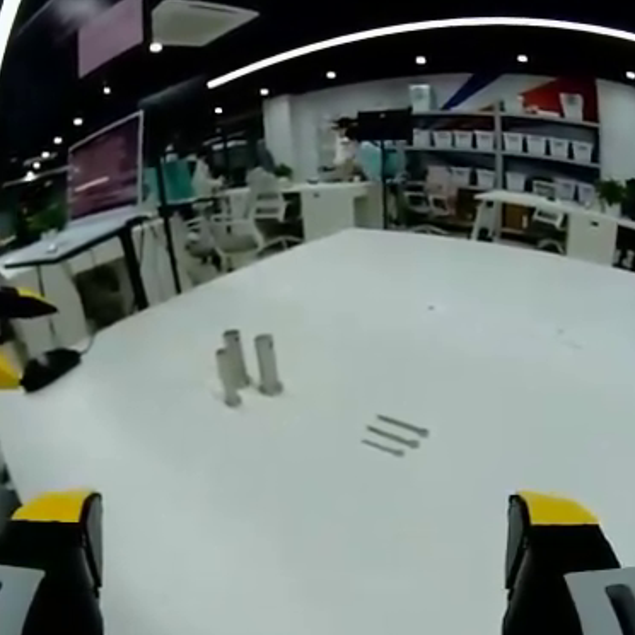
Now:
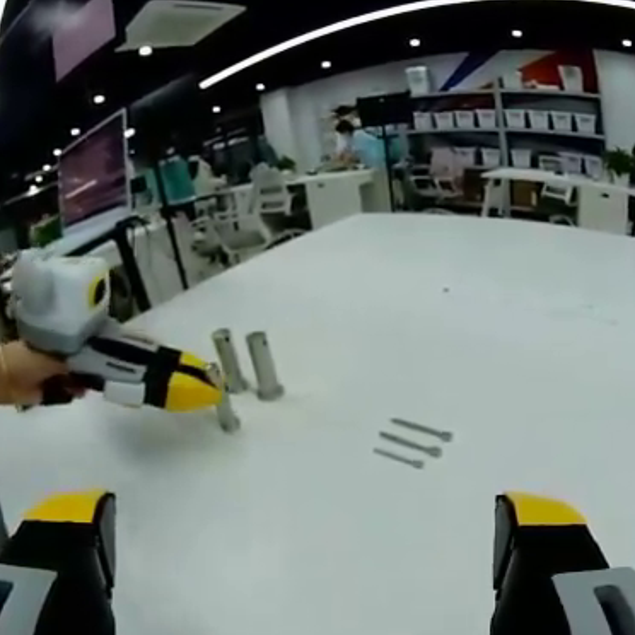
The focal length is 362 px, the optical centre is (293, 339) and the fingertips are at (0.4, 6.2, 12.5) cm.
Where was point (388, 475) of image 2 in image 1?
[374, 465]
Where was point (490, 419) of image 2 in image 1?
[464, 421]
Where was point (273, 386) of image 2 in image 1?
[274, 383]
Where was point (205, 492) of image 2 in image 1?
[207, 472]
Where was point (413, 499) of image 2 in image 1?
[395, 487]
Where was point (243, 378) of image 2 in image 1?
[247, 374]
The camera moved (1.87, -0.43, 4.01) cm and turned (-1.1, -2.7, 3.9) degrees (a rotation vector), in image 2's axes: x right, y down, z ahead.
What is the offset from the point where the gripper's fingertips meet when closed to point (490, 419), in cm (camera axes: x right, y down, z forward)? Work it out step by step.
Match in image 1: (464, 421)
Lens distortion: large, but it has little effect on this depth
With the camera's turn undone = (464, 421) rotated by (1.1, 2.7, -3.9) degrees = (490, 403)
Parallax in y = 403 - 419 = -16 px
Pixels from centre = 403 - 339 = 64 px
Depth = (focal length * move down - pixels from centre * move ahead) / parallax = (362 * (-0.43) - 64 * 4.01) / (-16) = (-155.66 - 256.64) / (-16) = -412.3 / (-16) = 25.8 cm
Right of the camera: about 16.0 cm
Down from the camera: about 6.5 cm
From the fingertips = (right, down, depth) - fingertips = (16.0, 6.5, 25.8) - (0.4, 6.2, 12.5) = (15.6, 0.3, 13.3) cm
Would the fingertips close on that exact spot? no
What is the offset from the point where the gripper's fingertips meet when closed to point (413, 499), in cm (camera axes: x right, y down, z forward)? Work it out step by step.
Match in image 1: (395, 487)
Lens distortion: too large to triangulate
Depth by eye: about 21.6 cm
Right of the camera: about 8.1 cm
Down from the camera: about 10.7 cm
From the fingertips = (right, down, depth) - fingertips = (8.1, 10.7, 21.6) - (0.4, 6.2, 12.5) = (7.7, 4.5, 9.1) cm
Would the fingertips close on that exact spot? no
